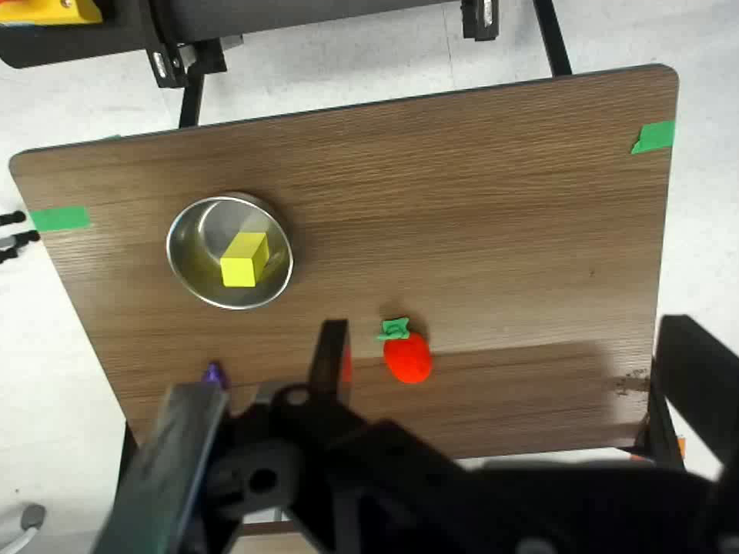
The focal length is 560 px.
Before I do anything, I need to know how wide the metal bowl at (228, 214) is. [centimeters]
My estimate is 11.7cm.
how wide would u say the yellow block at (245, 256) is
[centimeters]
4.5cm wide.
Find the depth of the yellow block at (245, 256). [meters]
About 0.536m.
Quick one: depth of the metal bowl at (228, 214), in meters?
0.567m from the camera.
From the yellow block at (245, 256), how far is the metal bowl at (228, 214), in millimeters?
About 59mm apart.
